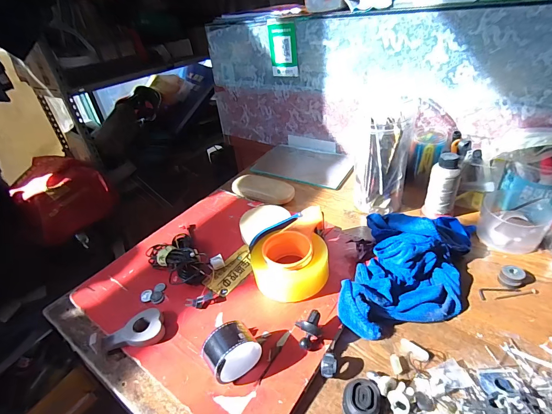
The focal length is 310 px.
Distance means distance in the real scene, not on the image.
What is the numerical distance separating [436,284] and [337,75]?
20.36 inches

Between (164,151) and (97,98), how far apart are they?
0.418m

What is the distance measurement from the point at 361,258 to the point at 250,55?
640 millimetres

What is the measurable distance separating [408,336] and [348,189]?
1.197ft

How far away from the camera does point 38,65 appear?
1087mm

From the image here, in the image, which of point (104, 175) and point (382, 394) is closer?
point (382, 394)

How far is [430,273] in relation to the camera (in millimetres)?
474

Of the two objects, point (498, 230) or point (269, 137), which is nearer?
point (498, 230)

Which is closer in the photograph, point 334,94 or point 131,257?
point 131,257

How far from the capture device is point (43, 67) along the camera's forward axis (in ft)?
3.520

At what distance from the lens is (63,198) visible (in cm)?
107.1

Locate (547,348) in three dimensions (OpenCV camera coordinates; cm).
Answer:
(33.8, 17.6, 38.7)

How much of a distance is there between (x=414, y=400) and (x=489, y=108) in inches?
21.20

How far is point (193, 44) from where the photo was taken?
1.447 m

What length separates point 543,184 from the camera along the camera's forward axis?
1.714 ft

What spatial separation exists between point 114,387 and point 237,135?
0.791 meters

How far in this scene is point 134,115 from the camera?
1.464 meters

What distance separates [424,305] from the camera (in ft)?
1.434

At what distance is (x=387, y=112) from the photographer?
0.710 metres

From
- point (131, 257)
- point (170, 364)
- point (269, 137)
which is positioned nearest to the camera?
point (170, 364)

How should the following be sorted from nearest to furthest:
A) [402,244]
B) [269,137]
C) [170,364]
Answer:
[170,364] → [402,244] → [269,137]

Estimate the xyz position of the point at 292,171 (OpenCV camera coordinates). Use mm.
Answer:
(51, -106, 930)

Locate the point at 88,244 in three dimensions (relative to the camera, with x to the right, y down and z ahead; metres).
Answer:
(-0.696, 0.141, 1.154)
